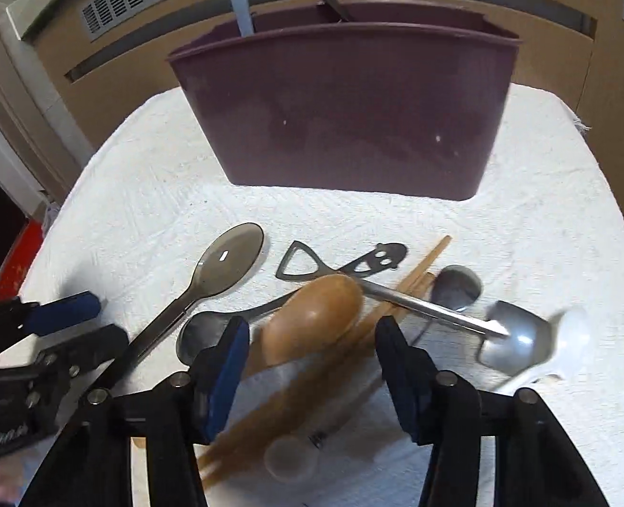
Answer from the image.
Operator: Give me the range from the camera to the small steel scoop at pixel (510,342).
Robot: roughly 11.1 cm
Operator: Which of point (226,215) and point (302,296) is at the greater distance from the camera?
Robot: point (226,215)
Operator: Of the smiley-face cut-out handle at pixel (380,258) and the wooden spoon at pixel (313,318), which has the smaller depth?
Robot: the wooden spoon
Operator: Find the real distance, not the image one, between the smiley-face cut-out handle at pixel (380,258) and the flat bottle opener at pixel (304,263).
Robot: roughly 4.1 cm
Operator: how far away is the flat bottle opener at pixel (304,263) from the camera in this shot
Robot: roughly 16.0 cm
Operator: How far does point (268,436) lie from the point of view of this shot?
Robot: roughly 11.3 cm
